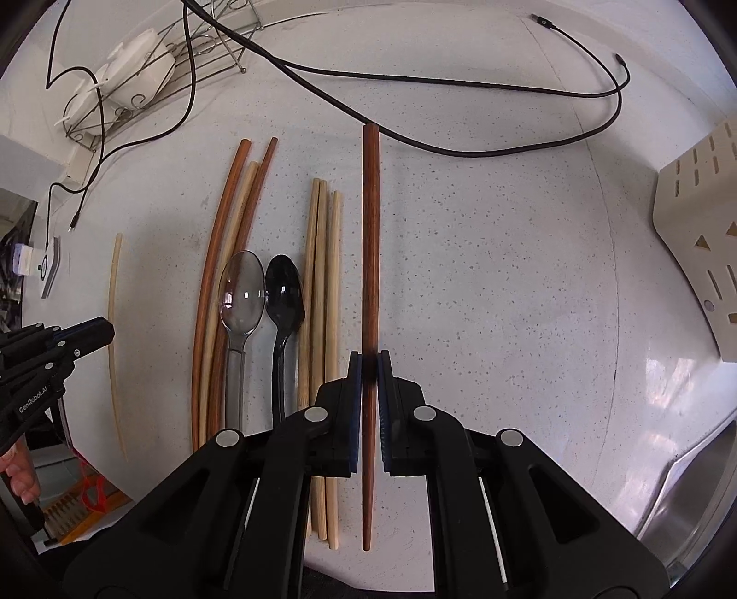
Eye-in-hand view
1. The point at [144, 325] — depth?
7.2 inches
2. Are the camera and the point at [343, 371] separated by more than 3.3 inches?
Yes
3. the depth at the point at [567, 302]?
5.5 inches
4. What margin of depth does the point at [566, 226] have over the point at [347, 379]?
1.8 inches
